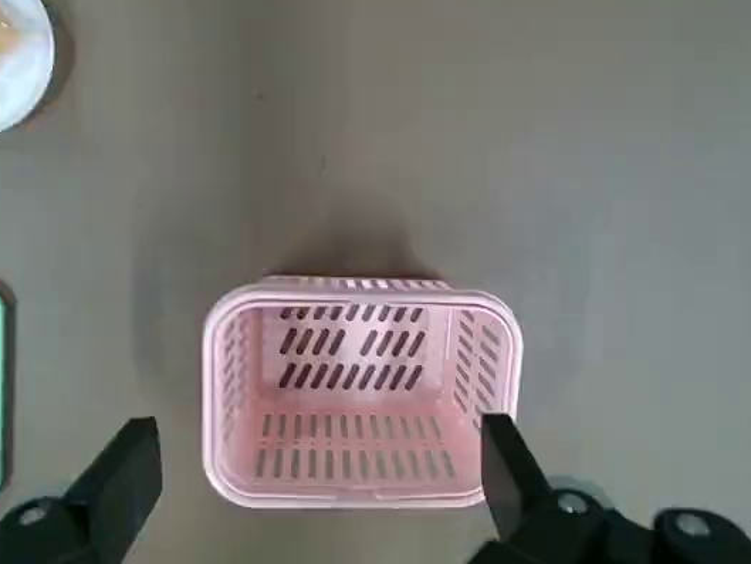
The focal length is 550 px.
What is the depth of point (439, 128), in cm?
59.6
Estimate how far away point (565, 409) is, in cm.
65.5
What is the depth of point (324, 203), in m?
0.602
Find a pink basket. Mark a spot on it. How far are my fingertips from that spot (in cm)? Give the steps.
Where the fingertips would meet: pixel (325, 418), depth ≈ 15.6 cm
Pink basket: pixel (348, 389), depth ≈ 63.5 cm
Ahead = object depth - fingertip depth = 63.5 - 15.6 = 47.9 cm
Right of the fingertips ≈ 0.1 cm
Down from the fingertips ≈ 13.5 cm
Straight-line distance = √(ahead² + right² + down²) = √(47.9² + 0.1² + 13.5²) = 49.8 cm
